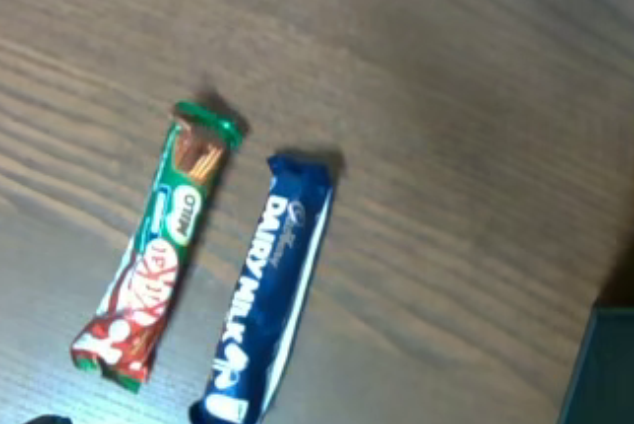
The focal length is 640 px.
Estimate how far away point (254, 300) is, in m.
0.307
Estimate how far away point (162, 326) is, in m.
0.313
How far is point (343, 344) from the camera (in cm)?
33.4
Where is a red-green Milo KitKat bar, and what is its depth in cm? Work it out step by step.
Location: (113, 346)
Edge pixels: (104, 374), (216, 115)
Span in the image = sqrt((216 - 104)**2 + (374 - 115)**2) = 282 px
Physical span ~ 13.6 cm
Distance = focal length * physical span / span in the image = 640 * 13.6 / 282 = 30.9 cm
